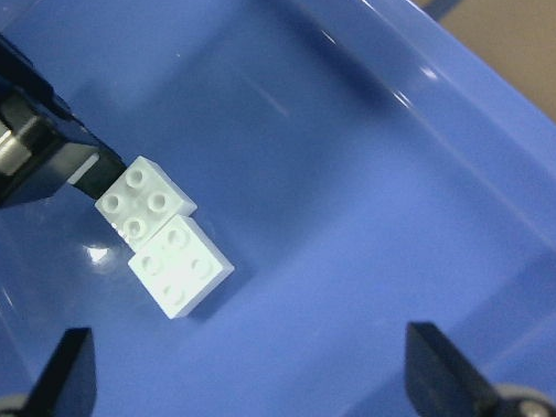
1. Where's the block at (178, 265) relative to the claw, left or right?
left
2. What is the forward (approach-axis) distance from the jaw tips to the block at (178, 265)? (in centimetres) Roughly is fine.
about 6 centimetres
